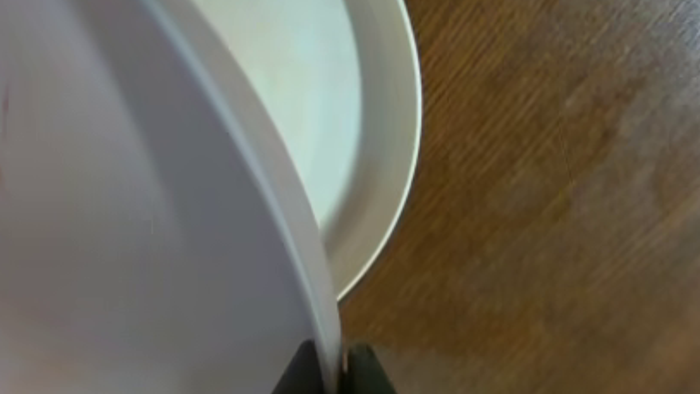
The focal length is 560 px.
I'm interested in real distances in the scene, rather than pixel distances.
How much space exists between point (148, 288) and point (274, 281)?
0.086 ft

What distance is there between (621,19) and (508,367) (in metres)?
0.138

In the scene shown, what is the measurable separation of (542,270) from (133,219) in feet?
0.520

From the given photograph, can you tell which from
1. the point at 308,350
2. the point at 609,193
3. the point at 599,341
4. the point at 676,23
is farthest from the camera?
the point at 599,341

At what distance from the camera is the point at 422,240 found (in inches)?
8.11

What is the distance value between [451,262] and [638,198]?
0.069m

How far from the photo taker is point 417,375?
0.232 m

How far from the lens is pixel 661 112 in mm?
186

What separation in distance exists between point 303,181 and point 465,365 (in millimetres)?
102

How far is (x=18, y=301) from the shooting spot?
4.60 inches

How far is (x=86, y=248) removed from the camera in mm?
106

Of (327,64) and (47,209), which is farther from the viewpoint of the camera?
(327,64)

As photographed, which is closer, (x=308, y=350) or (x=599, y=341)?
(x=308, y=350)

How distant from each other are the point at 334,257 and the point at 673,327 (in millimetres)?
135

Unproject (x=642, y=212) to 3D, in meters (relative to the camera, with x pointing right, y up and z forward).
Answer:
(0.104, -0.005, 0.201)

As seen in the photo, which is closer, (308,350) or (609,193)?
(308,350)

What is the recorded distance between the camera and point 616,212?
20.1 cm

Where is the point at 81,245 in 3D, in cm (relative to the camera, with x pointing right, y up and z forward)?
(-5.2, -0.9, 10.6)

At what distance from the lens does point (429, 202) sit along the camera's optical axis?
0.655ft

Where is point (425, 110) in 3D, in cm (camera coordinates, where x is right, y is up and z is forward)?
(2.5, 2.9, 18.6)

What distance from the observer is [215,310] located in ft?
0.339

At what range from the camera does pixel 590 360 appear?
0.749 feet

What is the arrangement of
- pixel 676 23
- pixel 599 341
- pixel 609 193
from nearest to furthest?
pixel 676 23 → pixel 609 193 → pixel 599 341
